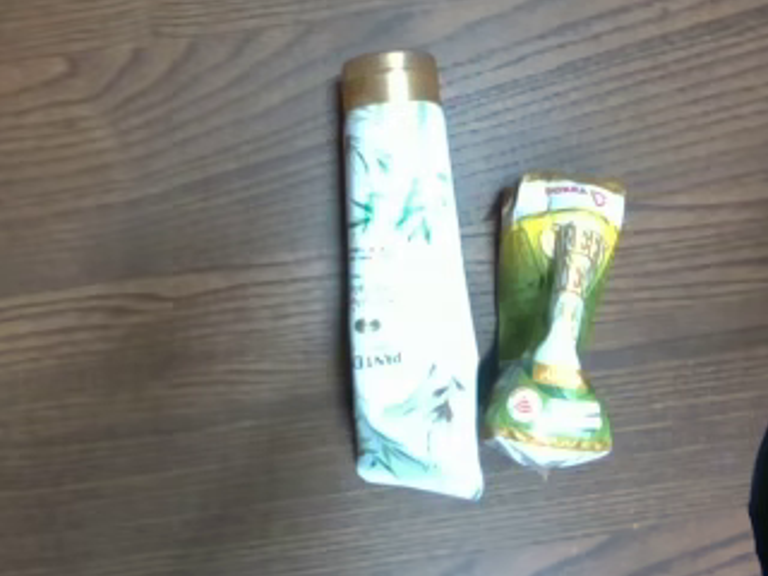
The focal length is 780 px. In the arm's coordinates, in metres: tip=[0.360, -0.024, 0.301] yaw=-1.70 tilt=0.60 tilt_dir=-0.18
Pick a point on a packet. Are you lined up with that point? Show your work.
Packet: at (562, 214)
Spot straight below the gripper: (307, 333)
Offset right in the image ≈ 0.119 m
Offset up in the image ≈ 0.057 m
Image right, in the arm's axes = (cos(yaw), sin(yaw)) = (cos(-1.70), sin(-1.70)) = (-0.129, -0.992)
Image up, in the arm's axes = (-sin(yaw), cos(yaw)) = (0.992, -0.129)
Move = offset right × image right + offset up × image up = 0.119 × (-0.129, -0.992) + 0.057 × (0.992, -0.129) = (0.041, -0.125) m
New position = tip + move = (0.360, -0.024) + (0.041, -0.125) = (0.401, -0.149) m
Distance to move = √(0.041² + (-0.125)²) = 0.132 m
Lined up (within 0.02 m)? 0.132 ≥ 0.02, so no
